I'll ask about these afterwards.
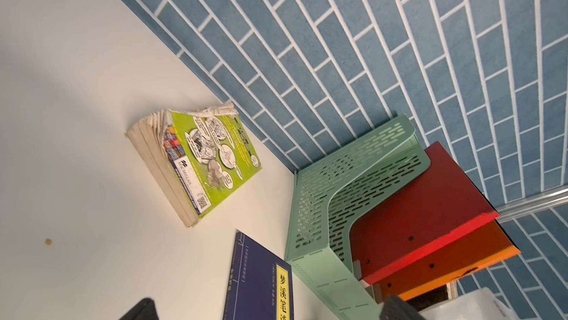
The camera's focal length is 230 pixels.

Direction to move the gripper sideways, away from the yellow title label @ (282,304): left.
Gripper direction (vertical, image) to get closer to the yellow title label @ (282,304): down.
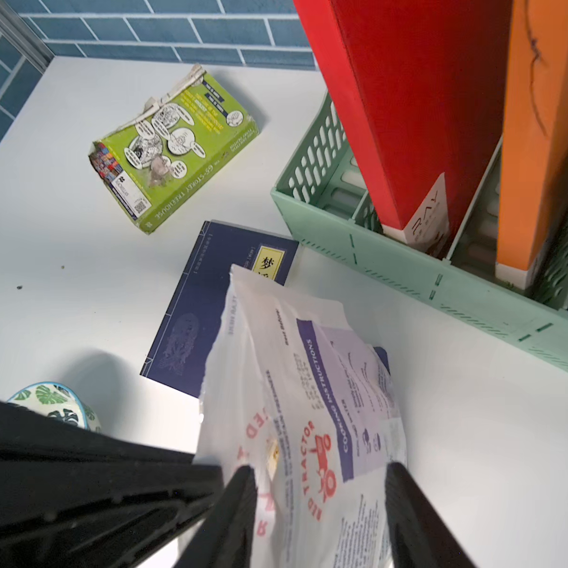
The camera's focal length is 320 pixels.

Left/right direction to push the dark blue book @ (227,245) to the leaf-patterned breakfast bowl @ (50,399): left.
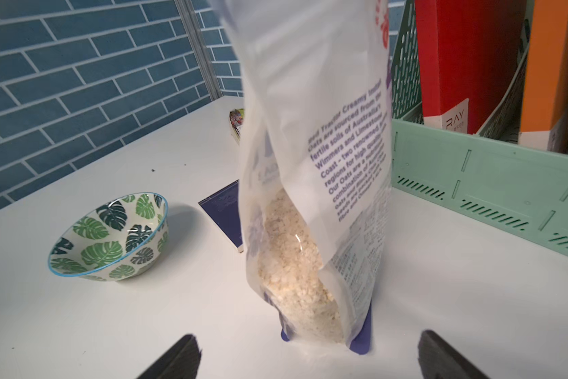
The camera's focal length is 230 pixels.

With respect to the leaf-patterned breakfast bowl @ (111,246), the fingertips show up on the right side of the frame.
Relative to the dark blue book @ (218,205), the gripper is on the right.
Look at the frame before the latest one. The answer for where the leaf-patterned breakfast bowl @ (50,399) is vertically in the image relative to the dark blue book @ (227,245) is down.
